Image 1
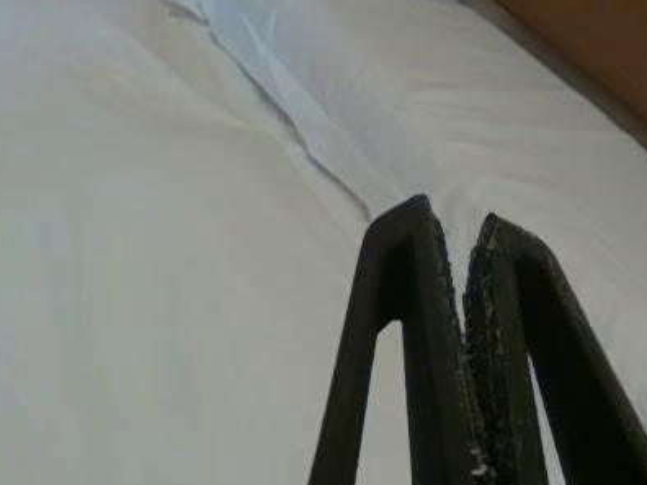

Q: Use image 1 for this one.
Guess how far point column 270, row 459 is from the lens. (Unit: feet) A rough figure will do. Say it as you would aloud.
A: two feet
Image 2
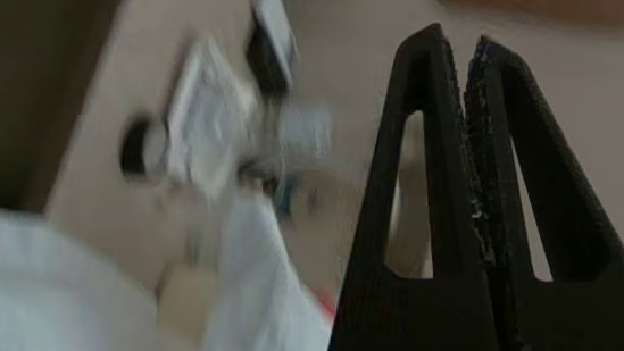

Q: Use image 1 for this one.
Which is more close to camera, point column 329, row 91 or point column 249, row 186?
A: point column 249, row 186
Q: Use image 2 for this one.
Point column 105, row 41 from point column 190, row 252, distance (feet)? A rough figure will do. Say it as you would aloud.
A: one foot
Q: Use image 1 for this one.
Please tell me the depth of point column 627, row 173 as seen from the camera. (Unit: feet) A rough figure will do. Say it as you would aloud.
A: four feet
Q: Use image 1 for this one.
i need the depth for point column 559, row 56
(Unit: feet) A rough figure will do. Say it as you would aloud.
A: five feet
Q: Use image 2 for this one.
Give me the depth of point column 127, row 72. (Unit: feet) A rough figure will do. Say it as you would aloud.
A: two feet
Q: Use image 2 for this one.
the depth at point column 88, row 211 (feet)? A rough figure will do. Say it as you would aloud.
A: two feet
